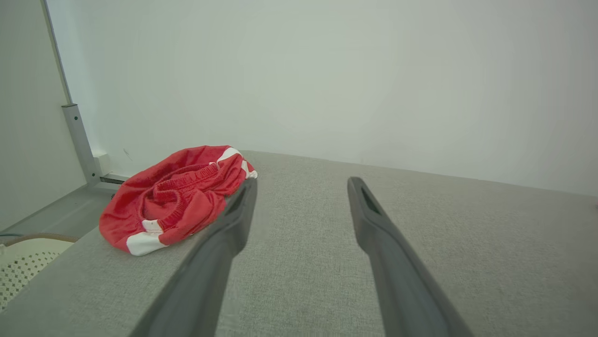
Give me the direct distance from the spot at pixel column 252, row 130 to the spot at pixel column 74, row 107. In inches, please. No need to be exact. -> 25 inches
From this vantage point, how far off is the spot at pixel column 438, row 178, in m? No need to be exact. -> 0.45 metres
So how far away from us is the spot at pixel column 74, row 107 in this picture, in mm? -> 758 millimetres
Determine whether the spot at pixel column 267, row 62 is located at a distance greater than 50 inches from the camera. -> No
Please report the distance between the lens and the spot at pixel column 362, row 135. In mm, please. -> 697 millimetres
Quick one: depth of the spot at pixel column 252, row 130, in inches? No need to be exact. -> 30 inches
